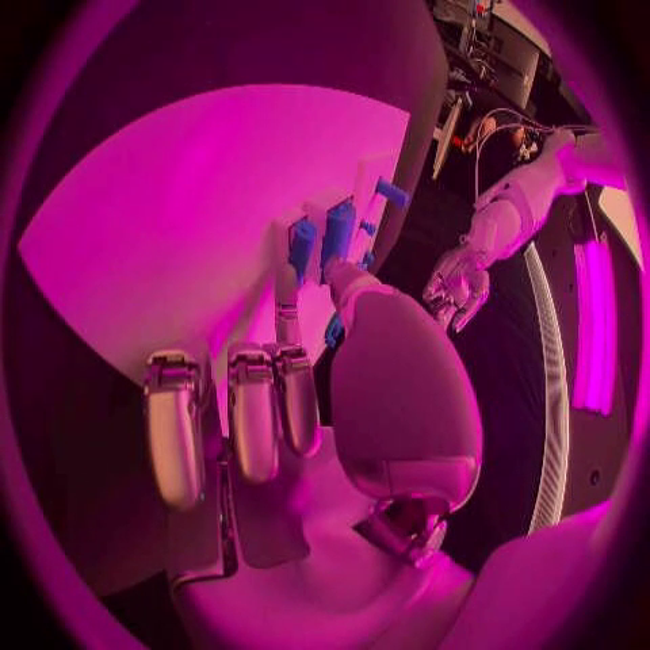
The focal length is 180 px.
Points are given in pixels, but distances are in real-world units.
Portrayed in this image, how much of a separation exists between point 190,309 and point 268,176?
7.6 centimetres

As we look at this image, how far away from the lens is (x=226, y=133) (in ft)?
0.192

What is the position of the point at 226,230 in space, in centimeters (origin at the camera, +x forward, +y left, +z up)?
(8.7, 5.1, 4.1)

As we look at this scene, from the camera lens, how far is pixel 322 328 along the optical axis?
0.330 metres

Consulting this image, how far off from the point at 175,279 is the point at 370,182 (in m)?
0.214

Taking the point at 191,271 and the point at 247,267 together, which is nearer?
the point at 191,271

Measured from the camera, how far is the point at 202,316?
0.097 metres

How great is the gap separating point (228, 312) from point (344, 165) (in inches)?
5.53

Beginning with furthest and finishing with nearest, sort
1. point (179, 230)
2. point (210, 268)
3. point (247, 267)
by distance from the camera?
point (247, 267) → point (210, 268) → point (179, 230)

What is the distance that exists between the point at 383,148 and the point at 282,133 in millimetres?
171

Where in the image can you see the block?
(336, 224)

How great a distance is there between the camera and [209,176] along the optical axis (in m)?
0.064

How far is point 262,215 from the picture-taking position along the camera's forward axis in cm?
10.2

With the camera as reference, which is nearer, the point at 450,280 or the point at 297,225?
the point at 297,225

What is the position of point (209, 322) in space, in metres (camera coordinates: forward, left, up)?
(0.104, 0.072, 0.001)

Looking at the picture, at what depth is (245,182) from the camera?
8.1 cm

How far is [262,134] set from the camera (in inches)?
2.85

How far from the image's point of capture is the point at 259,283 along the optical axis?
130 mm
